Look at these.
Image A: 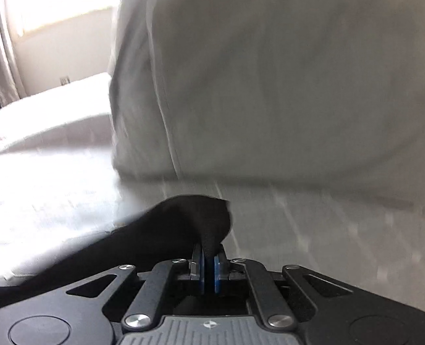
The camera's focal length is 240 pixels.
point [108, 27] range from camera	167 cm.
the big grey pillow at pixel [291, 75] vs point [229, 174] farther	Point [229, 174].
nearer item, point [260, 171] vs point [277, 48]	Point [277, 48].
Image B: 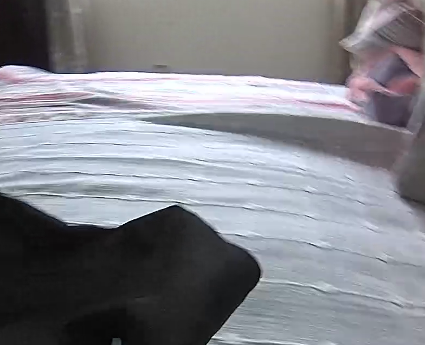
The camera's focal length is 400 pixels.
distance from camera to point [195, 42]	232 cm.
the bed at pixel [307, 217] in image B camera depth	48 cm.
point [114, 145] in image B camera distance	77 cm.
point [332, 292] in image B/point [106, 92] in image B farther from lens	Point [106, 92] in image B.
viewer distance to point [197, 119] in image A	24 cm.
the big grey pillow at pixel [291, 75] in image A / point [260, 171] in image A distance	11 cm.
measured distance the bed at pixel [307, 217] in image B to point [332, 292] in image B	15 cm.
